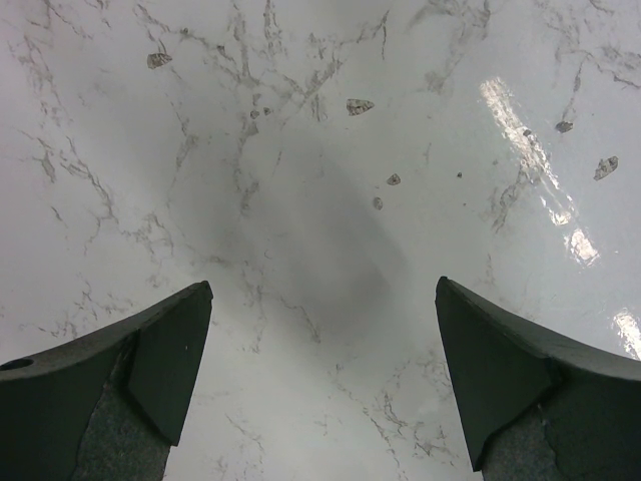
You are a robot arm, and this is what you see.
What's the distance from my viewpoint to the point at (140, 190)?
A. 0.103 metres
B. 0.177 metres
B. 0.177 metres
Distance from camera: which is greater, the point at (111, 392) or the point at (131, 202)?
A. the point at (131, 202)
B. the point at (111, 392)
A. the point at (131, 202)
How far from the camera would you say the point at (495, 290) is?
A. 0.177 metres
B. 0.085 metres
A. 0.177 metres
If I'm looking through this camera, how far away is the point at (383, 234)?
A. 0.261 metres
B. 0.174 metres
B. 0.174 metres
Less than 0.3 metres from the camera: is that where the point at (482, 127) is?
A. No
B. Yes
B. Yes
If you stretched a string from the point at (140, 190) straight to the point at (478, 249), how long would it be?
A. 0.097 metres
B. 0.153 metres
B. 0.153 metres
